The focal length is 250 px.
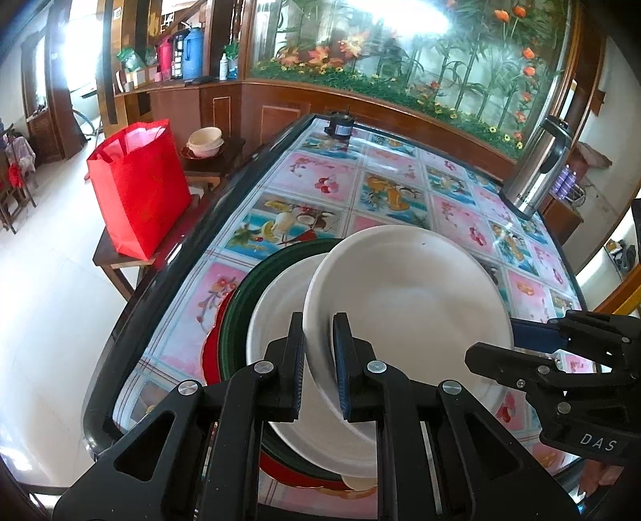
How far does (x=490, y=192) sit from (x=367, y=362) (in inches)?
26.69

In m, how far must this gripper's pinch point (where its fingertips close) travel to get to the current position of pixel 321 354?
0.032

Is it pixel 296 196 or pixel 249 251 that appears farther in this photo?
pixel 296 196

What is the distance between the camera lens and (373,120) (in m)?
1.114

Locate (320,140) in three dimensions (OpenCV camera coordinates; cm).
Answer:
(0.7, -27.3, 51.0)

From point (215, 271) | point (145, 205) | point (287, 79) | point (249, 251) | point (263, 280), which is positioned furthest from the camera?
point (287, 79)

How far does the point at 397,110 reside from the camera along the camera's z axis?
3.423 feet

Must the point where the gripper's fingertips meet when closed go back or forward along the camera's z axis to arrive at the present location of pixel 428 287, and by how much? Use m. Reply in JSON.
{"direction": "forward", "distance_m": 0.025}

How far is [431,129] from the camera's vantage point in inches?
41.95

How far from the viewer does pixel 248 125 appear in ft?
4.169

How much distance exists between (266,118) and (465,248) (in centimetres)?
129.6

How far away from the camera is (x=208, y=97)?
40.89 inches

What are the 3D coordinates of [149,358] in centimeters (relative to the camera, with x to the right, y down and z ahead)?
(-15.5, 8.9, 17.6)

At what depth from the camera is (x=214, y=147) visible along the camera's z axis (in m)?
0.850

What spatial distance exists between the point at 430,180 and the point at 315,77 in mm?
1001

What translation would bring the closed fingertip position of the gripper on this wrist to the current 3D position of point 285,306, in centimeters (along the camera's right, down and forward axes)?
(-2.0, -0.7, 2.1)

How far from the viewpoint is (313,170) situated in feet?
1.365

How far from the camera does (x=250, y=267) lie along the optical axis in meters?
0.264

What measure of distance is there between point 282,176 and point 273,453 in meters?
0.379

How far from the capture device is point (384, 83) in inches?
40.18

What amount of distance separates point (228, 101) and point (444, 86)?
1195mm

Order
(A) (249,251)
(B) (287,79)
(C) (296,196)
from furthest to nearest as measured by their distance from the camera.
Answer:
(B) (287,79) → (C) (296,196) → (A) (249,251)

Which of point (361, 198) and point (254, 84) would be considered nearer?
point (361, 198)

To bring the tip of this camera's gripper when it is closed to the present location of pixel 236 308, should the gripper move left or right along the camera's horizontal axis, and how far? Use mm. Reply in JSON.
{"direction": "left", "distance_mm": 49}

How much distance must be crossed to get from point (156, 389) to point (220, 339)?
11.0 centimetres

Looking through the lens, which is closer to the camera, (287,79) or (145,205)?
(145,205)

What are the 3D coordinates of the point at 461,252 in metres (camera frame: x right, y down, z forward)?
(0.094, -0.006, 0.141)
